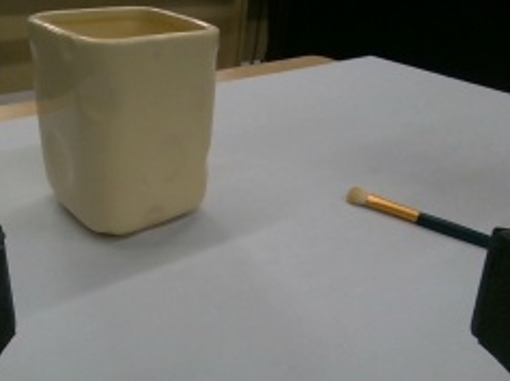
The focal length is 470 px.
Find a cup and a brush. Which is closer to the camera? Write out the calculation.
Cup: pixel (121, 59), depth ~ 21.2 cm
Brush: pixel (360, 199), depth ~ 32.0 cm
Depths: 21.2 < 32.0
Closer: cup
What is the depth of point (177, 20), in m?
0.270
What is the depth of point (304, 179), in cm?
35.0
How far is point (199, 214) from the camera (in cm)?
30.3
